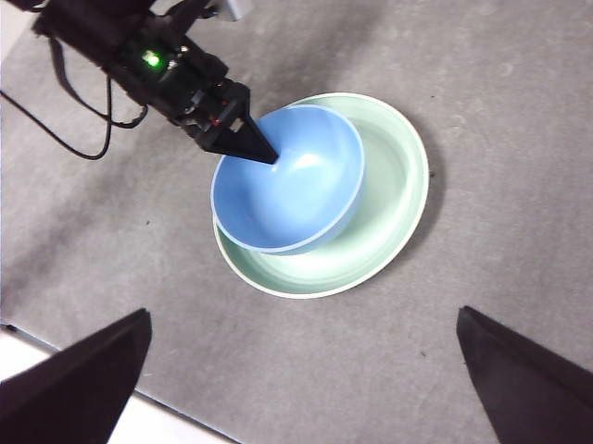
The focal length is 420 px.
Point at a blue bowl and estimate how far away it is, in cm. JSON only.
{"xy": [287, 207], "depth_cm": 38.7}
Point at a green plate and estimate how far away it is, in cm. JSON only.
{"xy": [385, 219], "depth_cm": 35.4}
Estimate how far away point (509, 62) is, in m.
0.372
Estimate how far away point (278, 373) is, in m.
0.341
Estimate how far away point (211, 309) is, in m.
0.386
